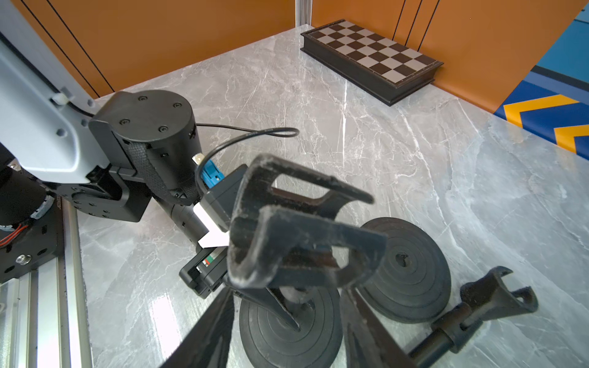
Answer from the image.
Prompt: if the hand moves 1.8 cm straight ahead, does it still fall short of the black pole seen at (434,346)
Response: yes

Prompt: Determine the lateral and vertical displacement of the end effector required to align it with the black pole seen at (434,346) in the tool frame. (in centimetres)
Response: 13.5 cm right and 12.8 cm down

